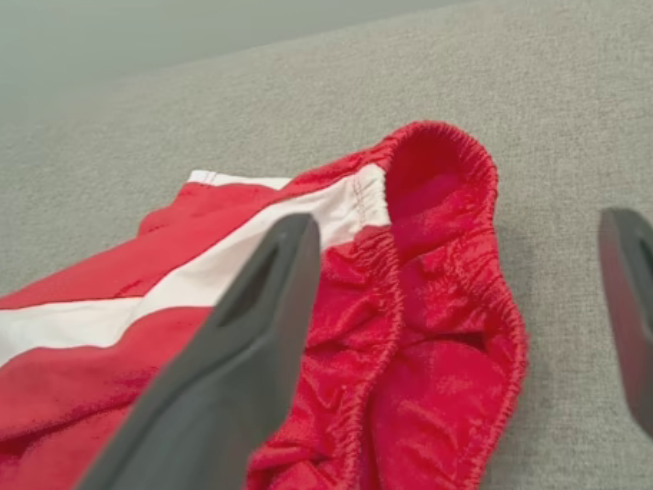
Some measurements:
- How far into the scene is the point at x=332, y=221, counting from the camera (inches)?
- Maybe 10.6 in.
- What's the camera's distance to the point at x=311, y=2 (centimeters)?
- 88.6 cm from the camera.
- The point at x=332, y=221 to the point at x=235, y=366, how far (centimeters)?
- My estimate is 18.6 cm.
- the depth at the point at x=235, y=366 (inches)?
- Somewhere near 3.3 in.
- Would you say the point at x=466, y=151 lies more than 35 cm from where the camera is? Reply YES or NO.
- NO
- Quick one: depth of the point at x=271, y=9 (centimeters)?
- That's 90.9 cm.
